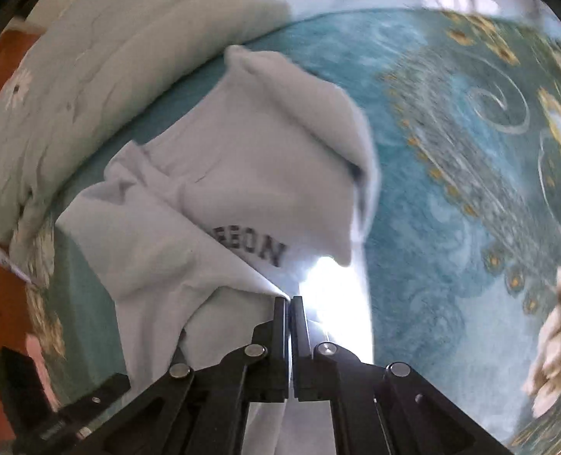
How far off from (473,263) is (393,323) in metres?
0.063

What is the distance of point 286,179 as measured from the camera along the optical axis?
0.137 meters

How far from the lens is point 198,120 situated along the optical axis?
7.03 inches

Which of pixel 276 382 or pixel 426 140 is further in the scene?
pixel 426 140

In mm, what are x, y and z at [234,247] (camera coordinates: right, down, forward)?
(-27, 12, 139)

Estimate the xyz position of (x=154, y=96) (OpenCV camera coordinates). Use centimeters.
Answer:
(-13.8, -14.8, 20.8)

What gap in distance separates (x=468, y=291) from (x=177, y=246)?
18.2 centimetres

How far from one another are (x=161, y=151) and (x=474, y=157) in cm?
24.5

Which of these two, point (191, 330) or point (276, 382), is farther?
point (191, 330)

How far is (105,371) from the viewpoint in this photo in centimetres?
21.2

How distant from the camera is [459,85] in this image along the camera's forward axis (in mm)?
119

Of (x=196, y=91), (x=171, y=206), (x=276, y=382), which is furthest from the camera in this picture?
(x=196, y=91)

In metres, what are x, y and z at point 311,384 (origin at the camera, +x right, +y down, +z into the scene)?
(0.010, 0.049, 0.063)

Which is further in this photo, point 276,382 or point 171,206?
point 171,206

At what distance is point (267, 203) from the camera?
136 mm

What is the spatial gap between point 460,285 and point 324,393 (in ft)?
0.357

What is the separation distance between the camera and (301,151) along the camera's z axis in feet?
0.453

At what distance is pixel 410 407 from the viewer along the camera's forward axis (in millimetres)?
43

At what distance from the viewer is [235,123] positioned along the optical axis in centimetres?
16.2

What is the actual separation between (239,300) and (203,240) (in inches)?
1.63

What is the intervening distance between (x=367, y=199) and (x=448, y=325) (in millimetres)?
93

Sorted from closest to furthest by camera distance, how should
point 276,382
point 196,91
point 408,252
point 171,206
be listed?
point 276,382 → point 408,252 → point 171,206 → point 196,91

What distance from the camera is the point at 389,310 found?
12.5 centimetres
